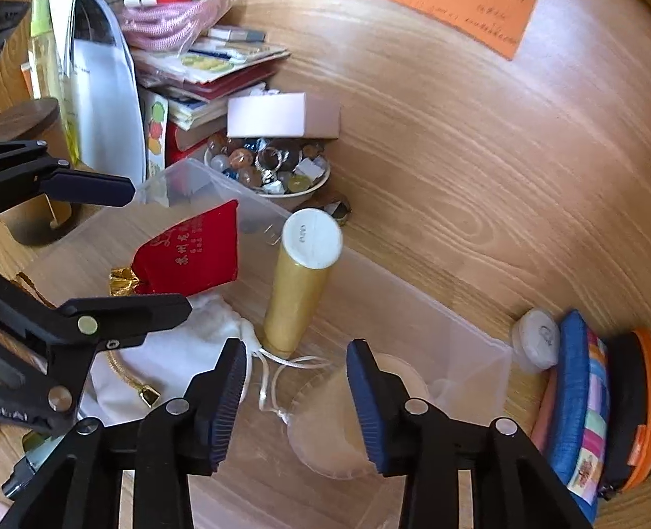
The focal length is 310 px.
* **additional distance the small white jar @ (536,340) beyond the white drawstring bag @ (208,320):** 9.5 cm.
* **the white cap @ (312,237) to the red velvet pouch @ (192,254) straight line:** 6.8 cm.
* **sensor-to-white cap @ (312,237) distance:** 13.5 cm.
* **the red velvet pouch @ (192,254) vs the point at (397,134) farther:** The point at (397,134).
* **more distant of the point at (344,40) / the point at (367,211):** The point at (367,211).
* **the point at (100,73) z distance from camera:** 17.7 cm.
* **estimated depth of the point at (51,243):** 19.9 cm.
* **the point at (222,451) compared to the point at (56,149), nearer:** The point at (222,451).
